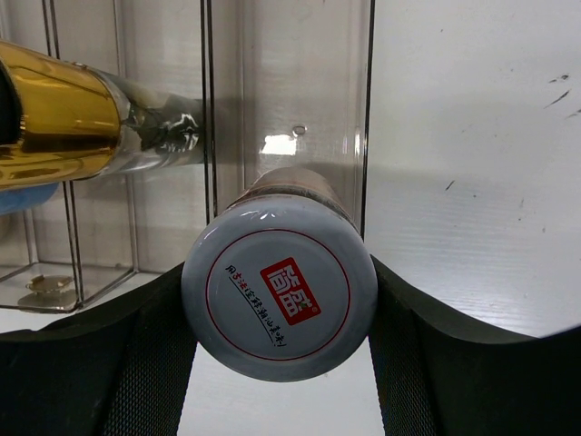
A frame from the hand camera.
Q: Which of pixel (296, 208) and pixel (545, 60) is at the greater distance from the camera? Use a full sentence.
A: Seen from the camera, of pixel (296, 208) and pixel (545, 60) the further one is pixel (545, 60).
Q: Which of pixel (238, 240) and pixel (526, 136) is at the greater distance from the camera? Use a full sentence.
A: Seen from the camera, of pixel (238, 240) and pixel (526, 136) the further one is pixel (526, 136).
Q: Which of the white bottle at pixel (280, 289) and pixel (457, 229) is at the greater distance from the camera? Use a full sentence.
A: Seen from the camera, of the white bottle at pixel (280, 289) and pixel (457, 229) the further one is pixel (457, 229).
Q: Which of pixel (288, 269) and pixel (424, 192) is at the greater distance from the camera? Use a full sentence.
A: Seen from the camera, of pixel (288, 269) and pixel (424, 192) the further one is pixel (424, 192).
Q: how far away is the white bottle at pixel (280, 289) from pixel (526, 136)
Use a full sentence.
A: Measured in 3D, the distance from pixel (526, 136) to the white bottle at pixel (280, 289) is 196 millimetres.
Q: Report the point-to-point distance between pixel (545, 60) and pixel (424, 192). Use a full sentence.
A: The 3D distance between pixel (545, 60) and pixel (424, 192) comes to 102 millimetres.
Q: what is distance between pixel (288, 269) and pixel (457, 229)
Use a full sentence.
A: The 3D distance between pixel (288, 269) and pixel (457, 229) comes to 166 millimetres.
